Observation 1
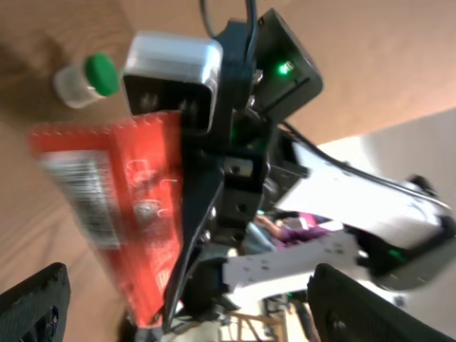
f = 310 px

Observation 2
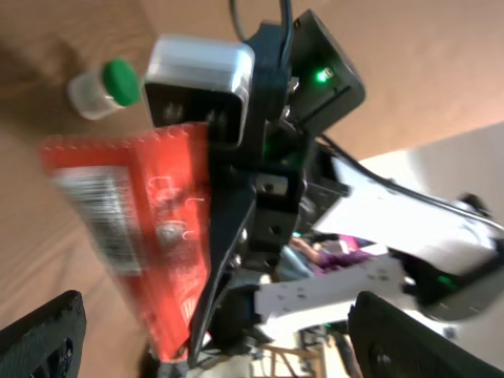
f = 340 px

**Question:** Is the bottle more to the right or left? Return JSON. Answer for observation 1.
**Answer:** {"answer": "left"}

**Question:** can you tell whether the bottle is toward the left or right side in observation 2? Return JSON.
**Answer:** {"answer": "left"}

